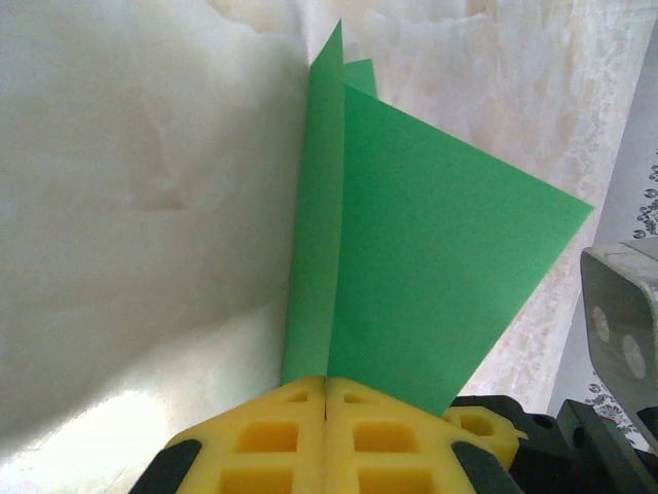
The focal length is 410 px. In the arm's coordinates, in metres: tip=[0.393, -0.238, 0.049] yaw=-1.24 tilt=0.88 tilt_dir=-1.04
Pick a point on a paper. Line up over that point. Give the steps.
Paper: at (450, 236)
Where the gripper would land: (238, 350)
Gap right in the image ≈ 0.023 m
Gap up in the image ≈ 0.037 m
Image right, in the arm's axes = (cos(yaw), sin(yaw)) = (cos(-1.24), sin(-1.24)) = (0.325, -0.946)
Image up, in the arm's axes = (-sin(yaw), cos(yaw)) = (0.946, 0.325)
Move = gap right × image right + gap up × image up = 0.023 × (0.325, -0.946) + 0.037 × (0.946, 0.325) = (0.042, -0.010) m
Target = tip + move = (0.393, -0.238) + (0.042, -0.010) = (0.435, -0.248) m
Length of the move = √(0.042² + (-0.010)²) = 0.043 m
Lined up already (within 0.02 m)? 0.043 ≥ 0.02, so no
